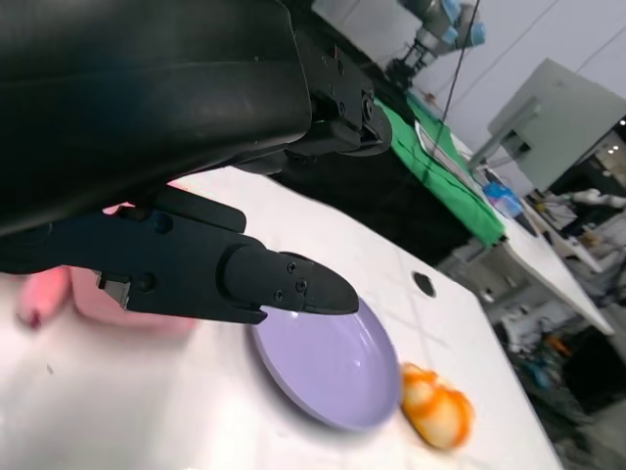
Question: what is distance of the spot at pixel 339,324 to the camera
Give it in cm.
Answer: 49.0 centimeters

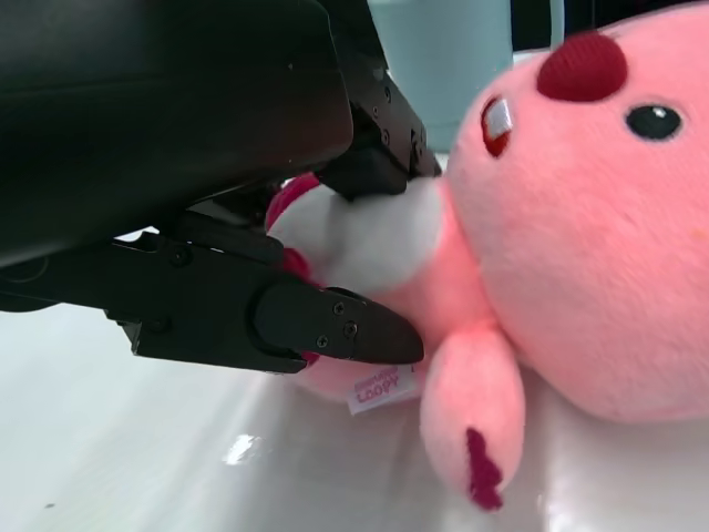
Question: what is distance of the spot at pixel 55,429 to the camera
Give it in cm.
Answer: 21.7 centimeters

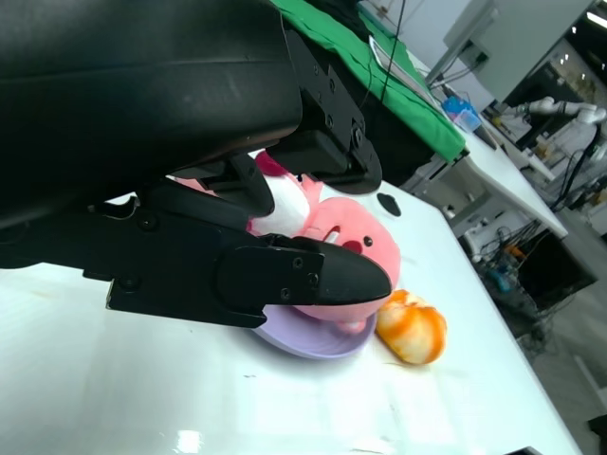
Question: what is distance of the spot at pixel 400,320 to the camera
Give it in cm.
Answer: 42.9 centimeters

